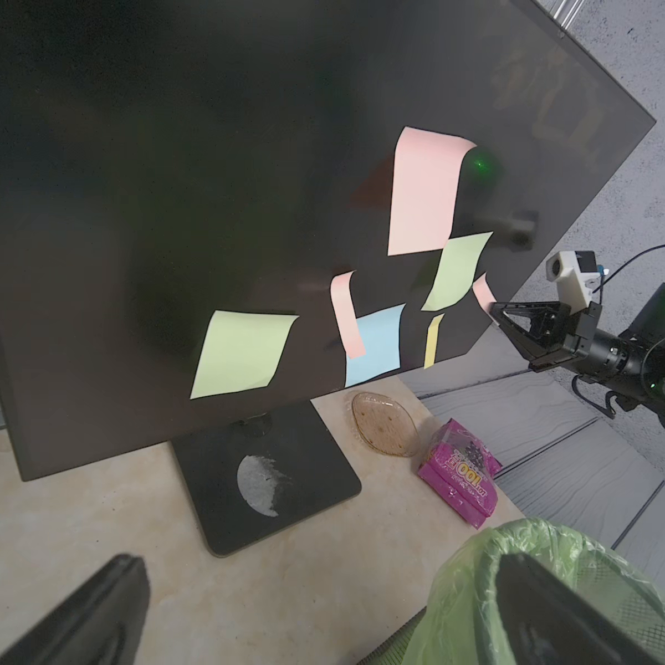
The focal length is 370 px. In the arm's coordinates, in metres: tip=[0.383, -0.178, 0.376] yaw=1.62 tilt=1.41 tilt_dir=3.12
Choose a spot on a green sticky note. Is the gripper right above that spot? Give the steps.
Green sticky note: at (243, 338)
Spot straight below the gripper: below the image
Gap right in the image ≈ -0.016 m
Gap up in the image ≈ 0.191 m
Image right, in the arm's axes = (cos(yaw), sin(yaw)) = (cos(1.62), sin(1.62)) = (-0.049, 0.999)
Image up, in the arm's axes = (-sin(yaw), cos(yaw)) = (-0.999, -0.049)
Move = gap right × image right + gap up × image up = -0.016 × (-0.049, 0.999) + 0.191 × (-0.999, -0.049) = (-0.190, -0.025) m
Goal = tip + move = (0.383, -0.178) + (-0.190, -0.025) = (0.193, -0.203) m
Distance to move = √((-0.190)² + (-0.025)²) = 0.192 m
Lined up (within 0.02 m)? 0.192 ≥ 0.02, so no
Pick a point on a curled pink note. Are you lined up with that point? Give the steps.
Curled pink note: at (428, 158)
Spot straight below the gripper: below the image
Gap right in the image ≈ 0.064 m
Gap up in the image ≈ 0.239 m
Image right, in the arm's axes = (cos(yaw), sin(yaw)) = (cos(1.62), sin(1.62)) = (-0.049, 0.999)
Image up, in the arm's axes = (-sin(yaw), cos(yaw)) = (-0.999, -0.049)
Move = gap right × image right + gap up × image up = 0.064 × (-0.049, 0.999) + 0.239 × (-0.999, -0.049) = (-0.242, 0.052) m
Goal = tip + move = (0.383, -0.178) + (-0.242, 0.052) = (0.141, -0.126) m
Distance to move = √((-0.242)² + 0.052²) = 0.248 m
Lined up (within 0.02 m)? 0.248 ≥ 0.02, so no
